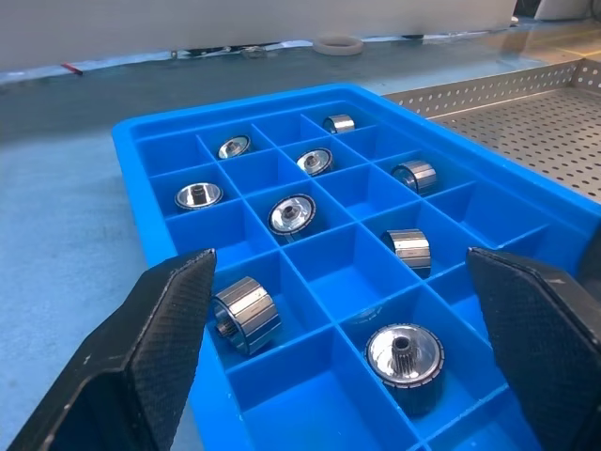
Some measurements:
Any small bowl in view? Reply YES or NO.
NO
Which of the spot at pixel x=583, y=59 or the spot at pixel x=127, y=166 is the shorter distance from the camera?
spot at pixel x=127, y=166
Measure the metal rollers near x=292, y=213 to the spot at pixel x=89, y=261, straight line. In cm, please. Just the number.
14.4
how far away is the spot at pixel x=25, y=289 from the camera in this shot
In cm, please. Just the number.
23.3
